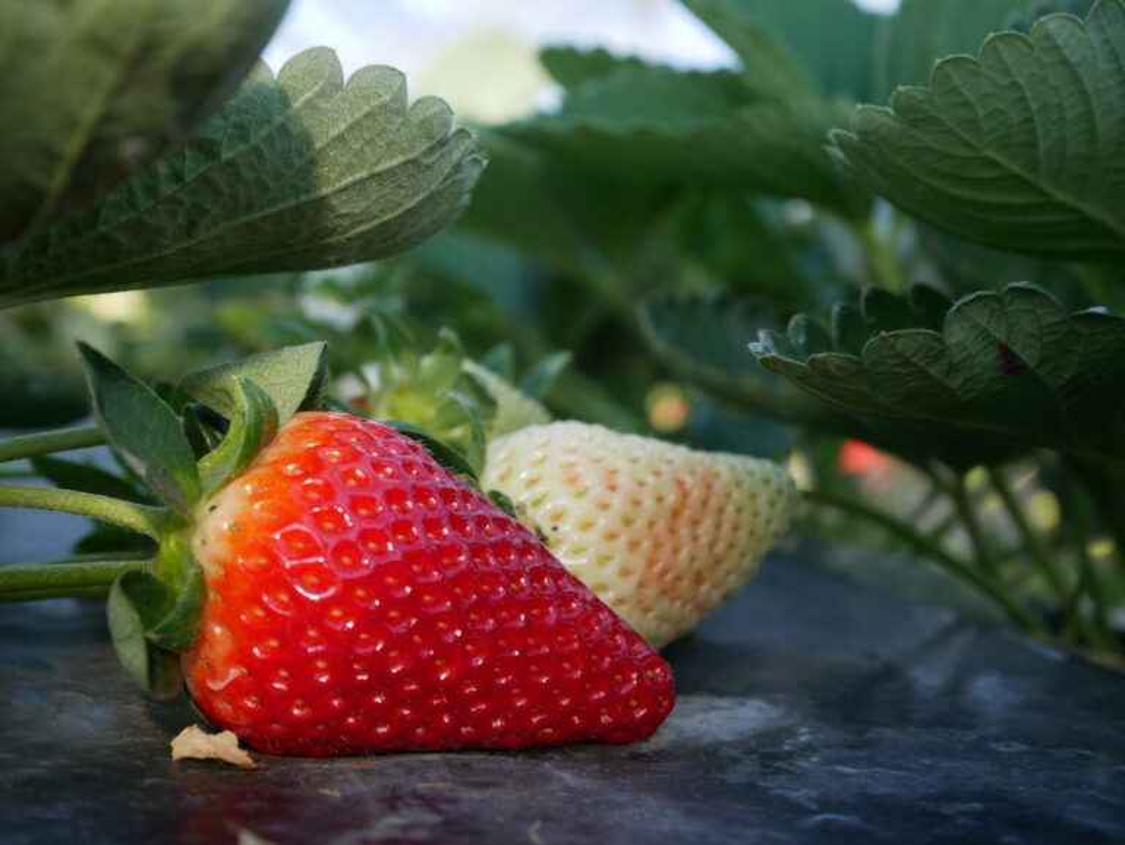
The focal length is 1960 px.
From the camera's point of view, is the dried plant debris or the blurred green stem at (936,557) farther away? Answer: the blurred green stem
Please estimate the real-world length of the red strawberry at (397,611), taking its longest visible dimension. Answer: ~1.8 inches
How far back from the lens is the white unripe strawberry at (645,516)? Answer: ~8.3 inches
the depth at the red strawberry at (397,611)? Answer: ~7.1 inches
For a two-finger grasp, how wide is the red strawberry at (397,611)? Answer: ~1.1 inches
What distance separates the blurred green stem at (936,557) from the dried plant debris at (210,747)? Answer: ~5.6 inches
